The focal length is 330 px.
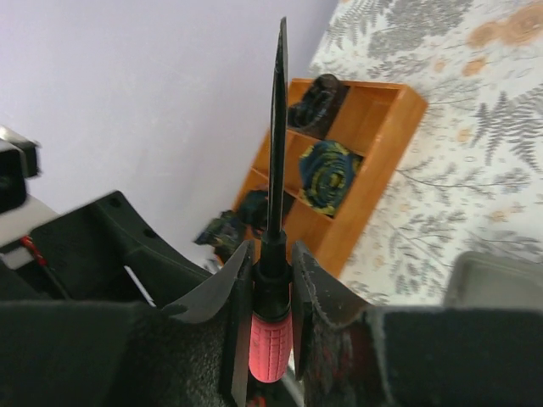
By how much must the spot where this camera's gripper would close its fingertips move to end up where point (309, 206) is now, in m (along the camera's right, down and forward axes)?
(0.049, -0.020, 0.314)

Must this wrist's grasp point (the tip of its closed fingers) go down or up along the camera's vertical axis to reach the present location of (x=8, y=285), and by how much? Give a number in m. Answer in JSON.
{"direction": "down", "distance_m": 0.019}

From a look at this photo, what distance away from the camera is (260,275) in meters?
0.123

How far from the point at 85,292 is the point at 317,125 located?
333 mm

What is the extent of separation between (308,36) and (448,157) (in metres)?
0.456

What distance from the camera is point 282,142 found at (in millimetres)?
106

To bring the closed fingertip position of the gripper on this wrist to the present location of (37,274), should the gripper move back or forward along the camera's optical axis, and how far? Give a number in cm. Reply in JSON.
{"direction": "forward", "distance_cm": 4.0}

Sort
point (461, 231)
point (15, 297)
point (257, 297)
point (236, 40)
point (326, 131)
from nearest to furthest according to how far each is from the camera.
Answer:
point (257, 297)
point (15, 297)
point (461, 231)
point (326, 131)
point (236, 40)

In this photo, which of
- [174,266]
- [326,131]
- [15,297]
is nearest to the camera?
[15,297]

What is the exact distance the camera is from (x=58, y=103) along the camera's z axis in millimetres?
522

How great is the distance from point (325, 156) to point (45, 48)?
0.449m

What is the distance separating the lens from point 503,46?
1.106ft

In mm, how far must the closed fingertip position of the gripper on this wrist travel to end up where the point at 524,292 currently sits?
228

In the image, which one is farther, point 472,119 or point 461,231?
point 472,119

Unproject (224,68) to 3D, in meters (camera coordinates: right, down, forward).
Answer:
(-0.094, -0.261, 0.621)

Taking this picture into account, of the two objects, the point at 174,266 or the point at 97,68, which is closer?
the point at 174,266

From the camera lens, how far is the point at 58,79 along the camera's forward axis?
0.511 metres

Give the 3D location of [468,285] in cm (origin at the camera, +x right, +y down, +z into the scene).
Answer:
(17.1, 6.9, 29.0)

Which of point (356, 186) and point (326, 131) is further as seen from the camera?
point (326, 131)

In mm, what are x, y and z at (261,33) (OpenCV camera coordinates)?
(-25, -334, 633)

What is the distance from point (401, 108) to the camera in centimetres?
36.9

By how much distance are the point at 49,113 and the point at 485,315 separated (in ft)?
2.087

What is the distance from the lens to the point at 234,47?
618mm

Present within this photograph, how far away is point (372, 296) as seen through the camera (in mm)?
372

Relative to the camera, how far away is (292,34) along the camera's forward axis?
0.661m

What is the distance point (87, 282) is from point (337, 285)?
0.564ft

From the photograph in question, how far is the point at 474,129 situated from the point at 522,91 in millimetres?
49
